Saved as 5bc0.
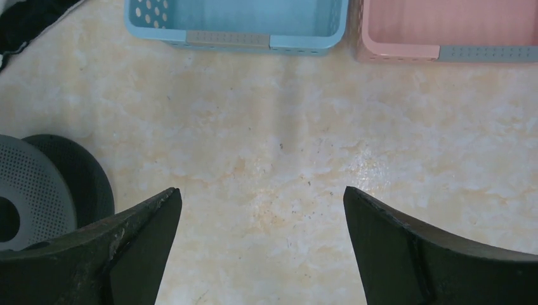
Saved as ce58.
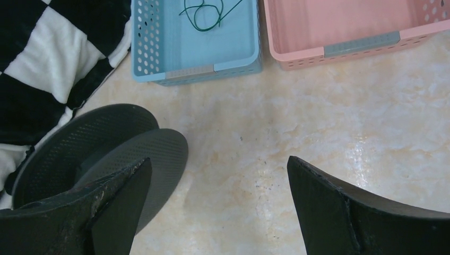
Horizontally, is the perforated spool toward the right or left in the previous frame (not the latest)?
Left.

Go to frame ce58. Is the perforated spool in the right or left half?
Left.

